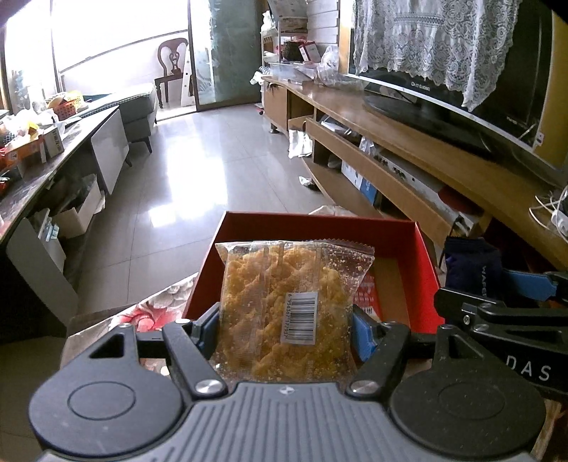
- checking depth order, the surface at (89,318) or the surface at (304,300) nearer the camera?
[1] the surface at (304,300) [2] the surface at (89,318)
- [1]
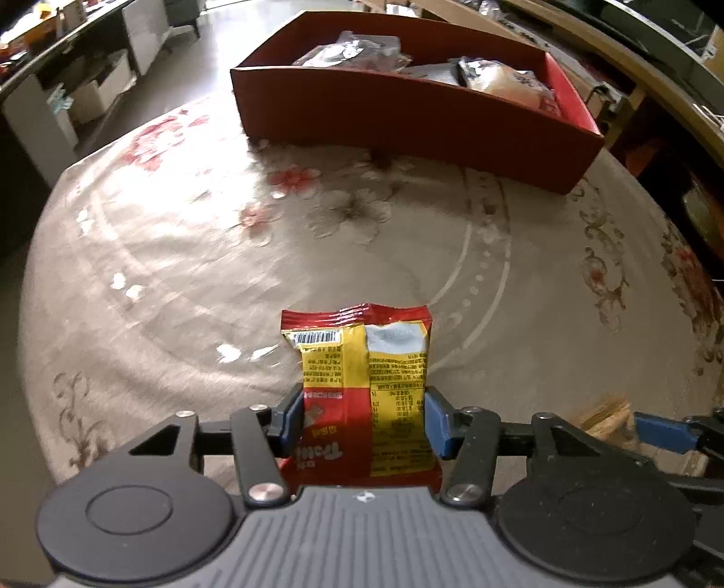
- checking depth order, the surface at (252,448) or the surface at (150,353) nearer the camera?
[1] the surface at (150,353) [2] the surface at (252,448)
- [2]
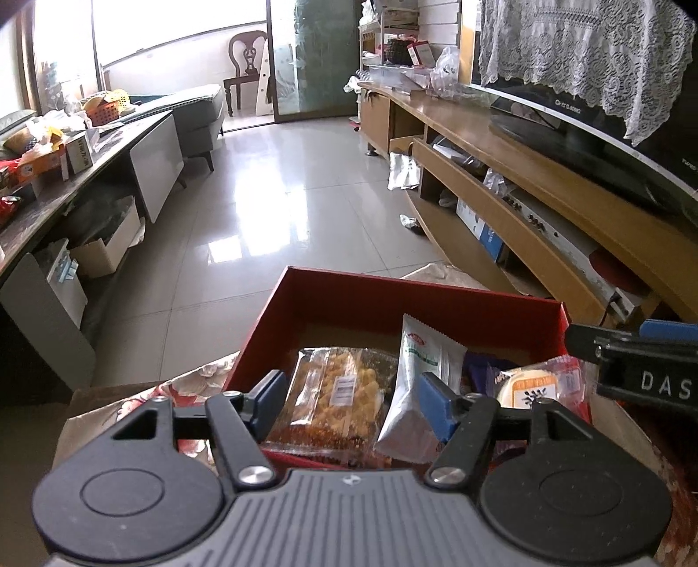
- checking depth order, the surface at (212,133) or the surface at (529,159) nearer the camera?
[1] the surface at (212,133) [2] the surface at (529,159)
- [2]
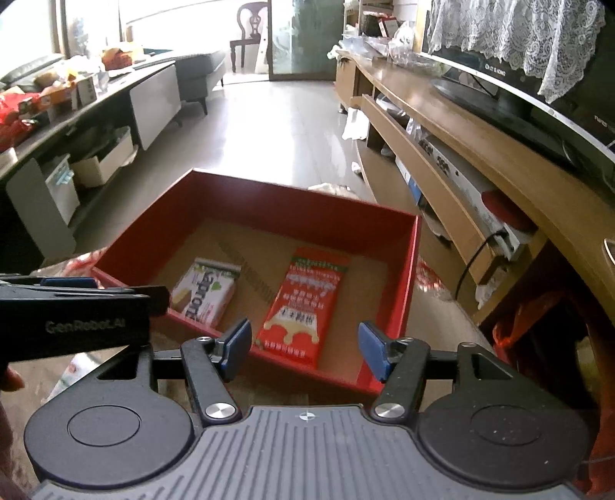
- checking depth order, the surface at (243,251) or the surface at (515,112) nearer the camera?
[1] the surface at (515,112) [2] the surface at (243,251)
- [2]
